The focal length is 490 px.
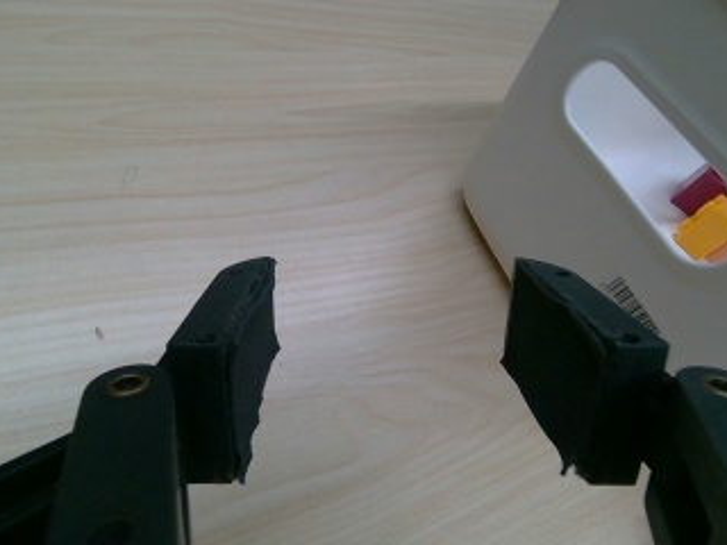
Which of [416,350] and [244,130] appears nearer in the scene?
[416,350]

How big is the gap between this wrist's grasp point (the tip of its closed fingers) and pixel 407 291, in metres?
0.12

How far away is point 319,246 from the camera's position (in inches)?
9.31

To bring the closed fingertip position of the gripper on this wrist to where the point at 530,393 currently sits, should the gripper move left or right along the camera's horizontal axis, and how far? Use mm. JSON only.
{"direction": "right", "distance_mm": 26}

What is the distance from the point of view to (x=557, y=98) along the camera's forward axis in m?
0.20

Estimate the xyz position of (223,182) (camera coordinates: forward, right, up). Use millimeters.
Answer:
(242, -69, 44)

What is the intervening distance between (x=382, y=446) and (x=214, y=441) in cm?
12.6

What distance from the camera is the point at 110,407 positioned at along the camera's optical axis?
63 mm

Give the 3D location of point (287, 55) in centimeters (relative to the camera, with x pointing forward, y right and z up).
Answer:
(31.6, -4.9, 14.0)

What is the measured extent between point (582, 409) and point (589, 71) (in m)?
0.15

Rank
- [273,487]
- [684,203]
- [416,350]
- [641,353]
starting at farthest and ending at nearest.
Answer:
[684,203], [416,350], [273,487], [641,353]

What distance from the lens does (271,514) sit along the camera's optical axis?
0.17 metres

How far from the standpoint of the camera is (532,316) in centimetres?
9.5

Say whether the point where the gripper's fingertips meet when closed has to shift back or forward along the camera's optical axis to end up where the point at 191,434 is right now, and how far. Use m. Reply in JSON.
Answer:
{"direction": "back", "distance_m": 0.039}

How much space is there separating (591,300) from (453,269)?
0.17 metres

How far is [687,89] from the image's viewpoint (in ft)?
0.50

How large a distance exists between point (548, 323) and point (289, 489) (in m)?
0.12

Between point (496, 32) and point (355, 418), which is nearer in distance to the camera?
point (355, 418)

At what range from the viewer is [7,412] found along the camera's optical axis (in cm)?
16.0

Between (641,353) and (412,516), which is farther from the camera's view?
(412,516)

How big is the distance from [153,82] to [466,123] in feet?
0.64

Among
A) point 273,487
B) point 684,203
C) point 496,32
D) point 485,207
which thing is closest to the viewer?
point 273,487

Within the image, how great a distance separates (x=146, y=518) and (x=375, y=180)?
0.24 metres

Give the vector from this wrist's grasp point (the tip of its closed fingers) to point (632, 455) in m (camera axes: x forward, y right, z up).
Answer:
(-0.036, 0.036, -0.021)

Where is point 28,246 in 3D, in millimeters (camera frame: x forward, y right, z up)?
(195, -136, 11)

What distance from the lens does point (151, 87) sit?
0.27 metres

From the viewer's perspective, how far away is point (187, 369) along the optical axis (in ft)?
0.24
